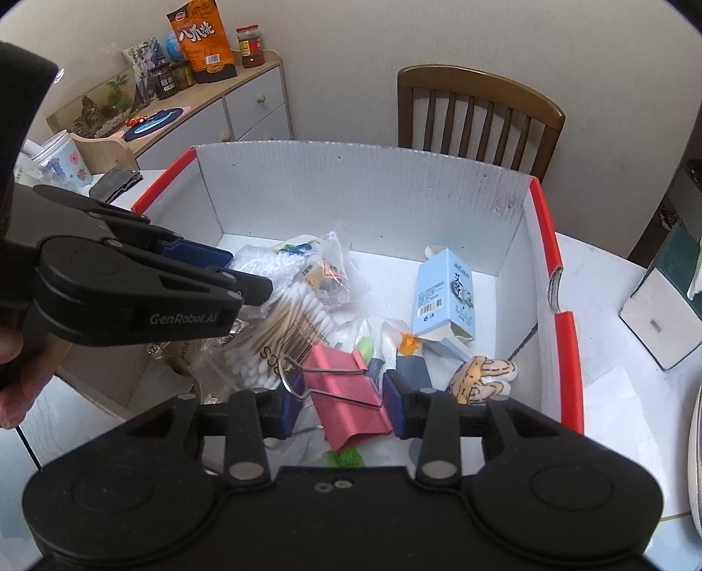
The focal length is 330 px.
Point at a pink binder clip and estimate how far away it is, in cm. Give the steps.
Pixel: (347, 401)
Opposite edges: (311, 348), (357, 444)
Span in the image = √((357 − 311)² + (444 − 348)²) = 106 px
Physical span ≈ 4.6 cm
Distance from the camera = focal length × physical span / span in the image = 330 × 4.6 / 106 = 14.3 cm
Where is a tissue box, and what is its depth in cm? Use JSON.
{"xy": [444, 312], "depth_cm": 20.3}
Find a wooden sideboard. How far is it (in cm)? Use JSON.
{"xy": [247, 106], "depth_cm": 71.4}
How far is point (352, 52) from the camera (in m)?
0.722
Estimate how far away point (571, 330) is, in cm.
11.9
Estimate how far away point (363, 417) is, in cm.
13.2
